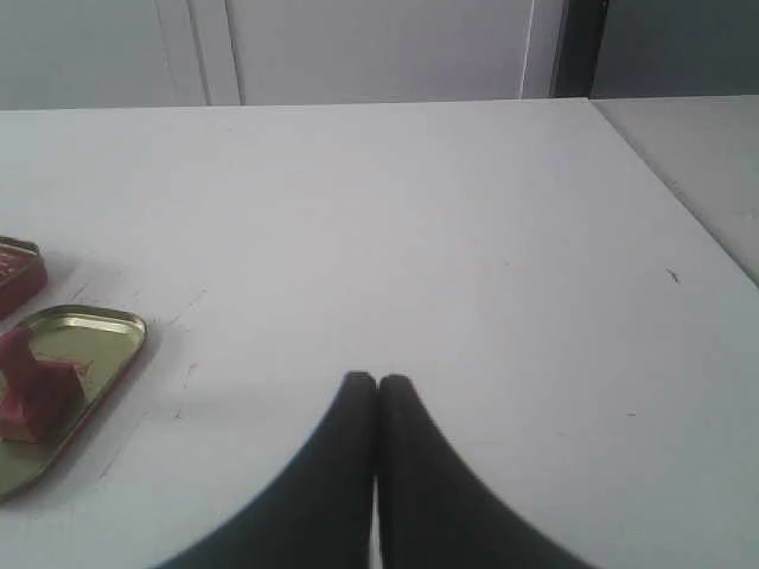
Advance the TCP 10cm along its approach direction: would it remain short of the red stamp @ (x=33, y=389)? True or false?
True.
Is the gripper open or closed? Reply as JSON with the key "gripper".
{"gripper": "closed"}
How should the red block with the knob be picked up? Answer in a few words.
Grip its knob and lift straight up
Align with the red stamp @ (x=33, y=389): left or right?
Left.
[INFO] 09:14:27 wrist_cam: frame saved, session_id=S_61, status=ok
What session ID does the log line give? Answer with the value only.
S_61
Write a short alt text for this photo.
Dark gripper over a mostly bare white table
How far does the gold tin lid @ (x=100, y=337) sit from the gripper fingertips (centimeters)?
31.4cm.
